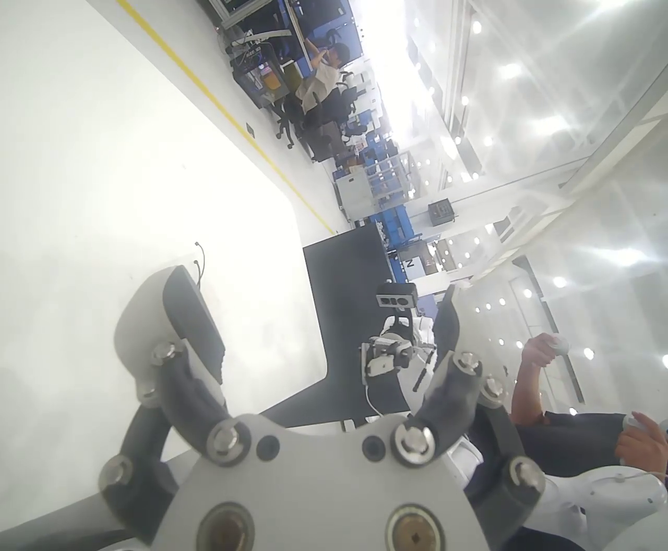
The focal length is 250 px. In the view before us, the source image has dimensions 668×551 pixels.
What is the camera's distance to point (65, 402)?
18.7cm

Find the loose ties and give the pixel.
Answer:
[203, 260]

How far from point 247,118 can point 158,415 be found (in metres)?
2.99

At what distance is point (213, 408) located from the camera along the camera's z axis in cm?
7.0

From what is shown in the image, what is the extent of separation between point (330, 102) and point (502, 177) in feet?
12.04

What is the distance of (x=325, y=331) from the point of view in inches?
40.03

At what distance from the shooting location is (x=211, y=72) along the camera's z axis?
6.615 ft

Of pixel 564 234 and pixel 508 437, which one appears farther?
pixel 564 234

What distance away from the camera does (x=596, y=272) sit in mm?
3818

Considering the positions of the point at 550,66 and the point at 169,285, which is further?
the point at 550,66

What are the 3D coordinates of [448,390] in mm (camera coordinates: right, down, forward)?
(38, 34, 74)

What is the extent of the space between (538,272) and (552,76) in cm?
366.4

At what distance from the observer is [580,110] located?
2730 millimetres

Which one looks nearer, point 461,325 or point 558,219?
point 461,325

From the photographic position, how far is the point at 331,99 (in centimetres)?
372.5

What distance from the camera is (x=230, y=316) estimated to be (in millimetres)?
412

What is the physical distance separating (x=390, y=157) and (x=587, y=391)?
6075 millimetres

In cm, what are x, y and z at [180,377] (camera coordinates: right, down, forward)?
(-4.1, 2.9, 7.0)
